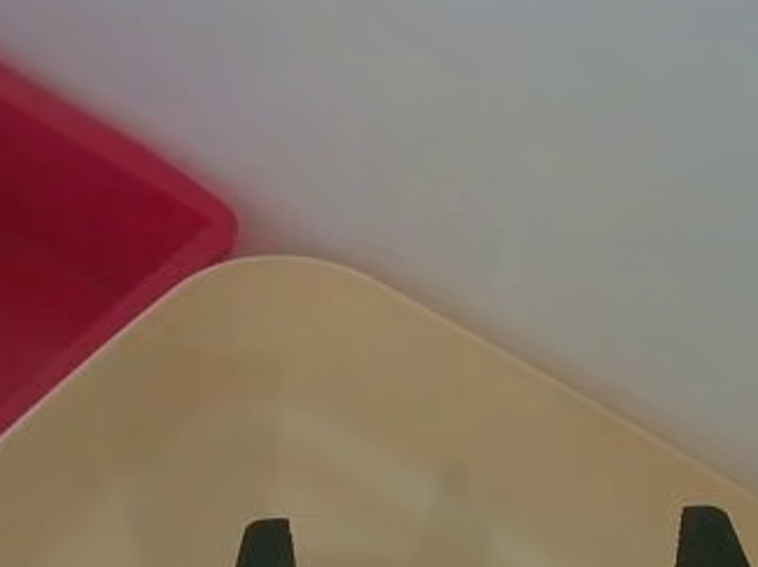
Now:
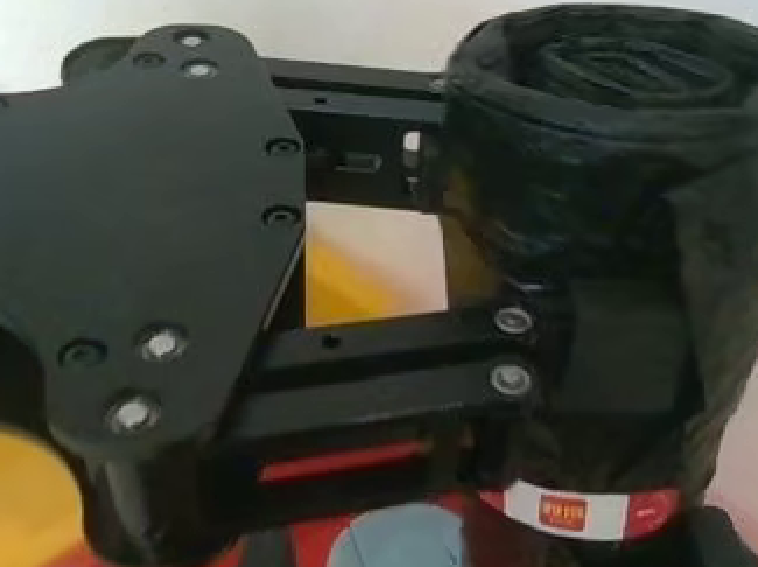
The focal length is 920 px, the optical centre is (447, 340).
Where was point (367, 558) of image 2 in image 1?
out of view
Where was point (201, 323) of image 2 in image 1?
out of view
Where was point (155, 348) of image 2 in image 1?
out of view
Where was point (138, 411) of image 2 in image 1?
out of view
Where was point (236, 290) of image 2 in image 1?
out of view
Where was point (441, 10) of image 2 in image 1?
out of view
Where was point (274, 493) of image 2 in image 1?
on the gripper
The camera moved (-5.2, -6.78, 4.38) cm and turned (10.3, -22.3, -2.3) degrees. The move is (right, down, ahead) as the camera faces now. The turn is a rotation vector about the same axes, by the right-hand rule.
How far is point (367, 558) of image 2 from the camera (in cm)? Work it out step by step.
Same point in image 1: out of view, so can't triangulate
Depth by eye ≈ 26.3 cm
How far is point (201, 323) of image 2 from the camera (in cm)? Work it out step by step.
Same point in image 1: out of view, so can't triangulate
Depth by eye ≈ 12.0 cm
